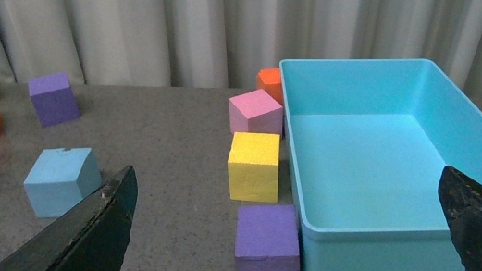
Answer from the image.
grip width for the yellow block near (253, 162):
2.3 in
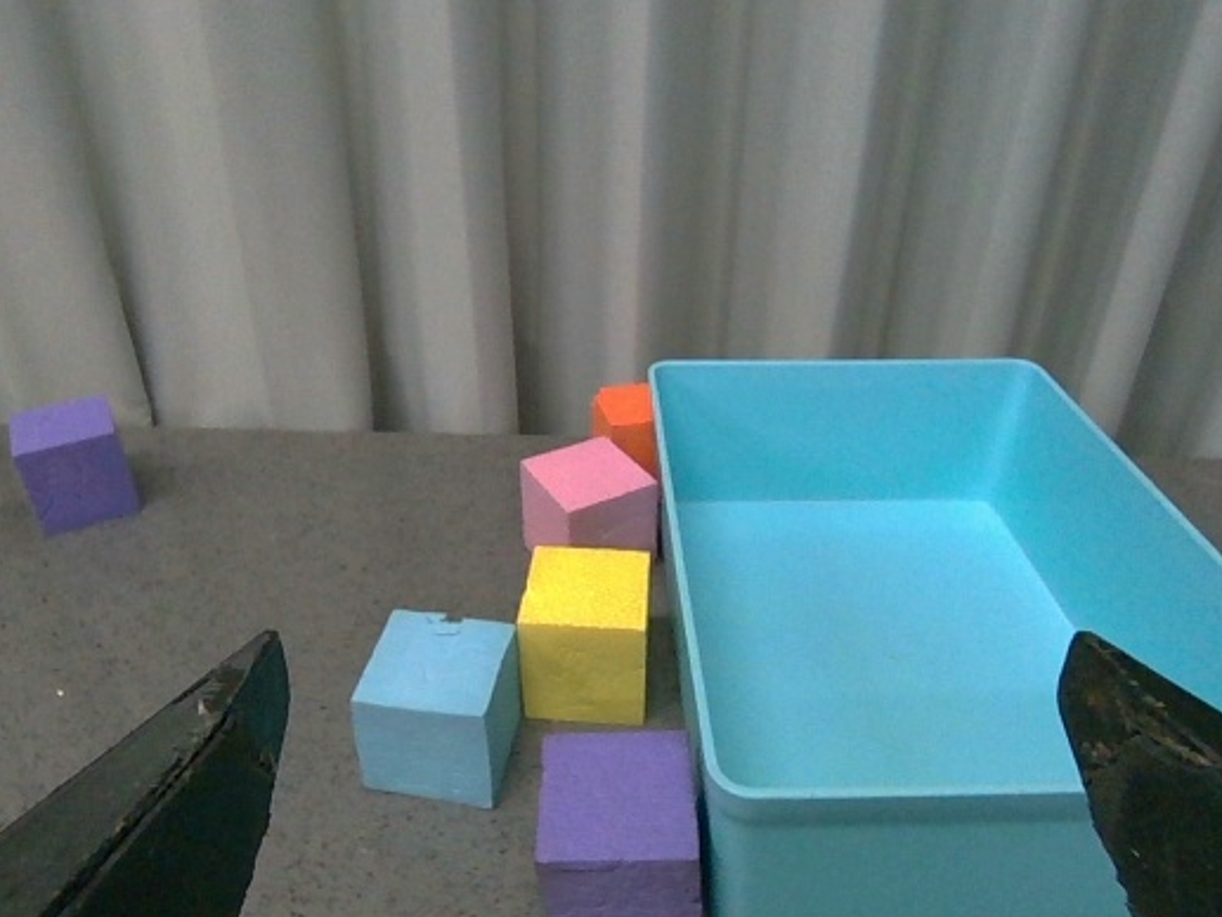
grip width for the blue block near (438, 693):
3.1 in
